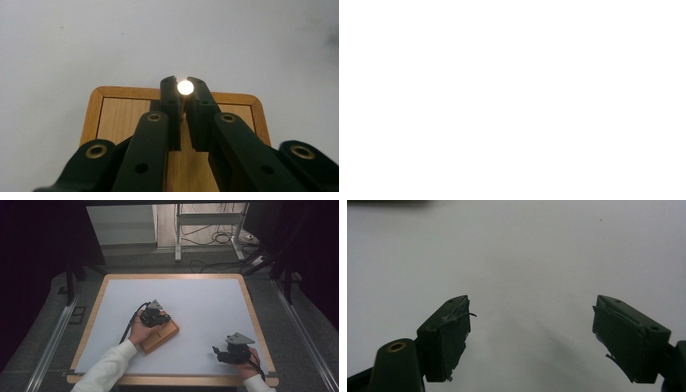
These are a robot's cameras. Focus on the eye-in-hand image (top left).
Given the spot at pixel (272,132) and the small round bright peg seen at (185,87), the farther one from the lens is the spot at pixel (272,132).
The image puts the wooden board seen at (120,116) at a depth of fourteen centimetres.
The spot at pixel (105,18) is more remote from the camera than the spot at pixel (23,114) by seven centimetres.
The distance from the camera to the spot at pixel (174,55) is nineteen centimetres.
